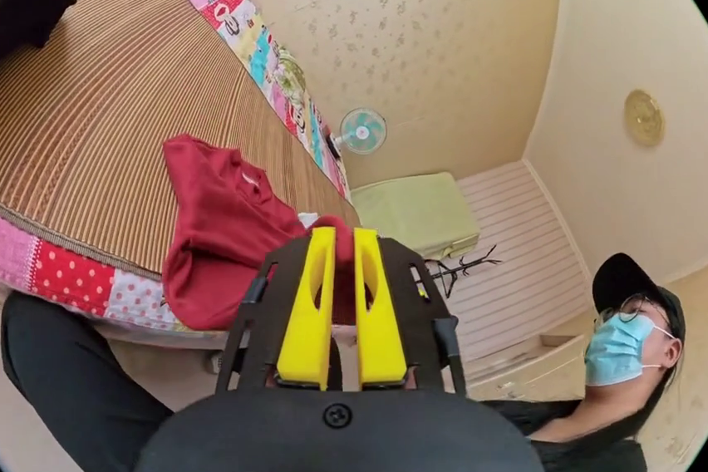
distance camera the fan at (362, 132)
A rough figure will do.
178cm
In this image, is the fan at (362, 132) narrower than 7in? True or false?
false
